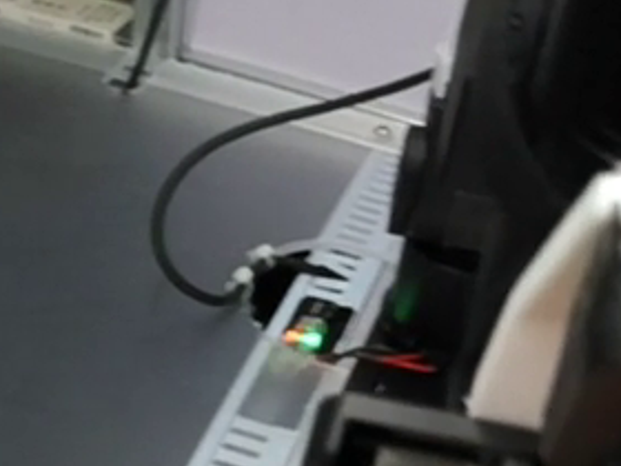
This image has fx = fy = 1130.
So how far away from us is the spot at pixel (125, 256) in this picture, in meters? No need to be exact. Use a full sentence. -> From where the picture was taken, the spot at pixel (125, 256) is about 0.60m away.
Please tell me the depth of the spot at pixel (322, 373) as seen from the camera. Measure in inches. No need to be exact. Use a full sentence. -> The distance from the camera to the spot at pixel (322, 373) is 22in.
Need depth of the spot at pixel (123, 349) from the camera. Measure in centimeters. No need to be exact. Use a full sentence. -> The depth of the spot at pixel (123, 349) is 54cm.
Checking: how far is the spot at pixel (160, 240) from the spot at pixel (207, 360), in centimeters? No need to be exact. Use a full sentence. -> The distance of the spot at pixel (160, 240) from the spot at pixel (207, 360) is about 6cm.
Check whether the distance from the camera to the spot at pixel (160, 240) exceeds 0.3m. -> Yes
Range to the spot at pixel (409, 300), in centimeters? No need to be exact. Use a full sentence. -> The spot at pixel (409, 300) has a depth from the camera of 55cm.
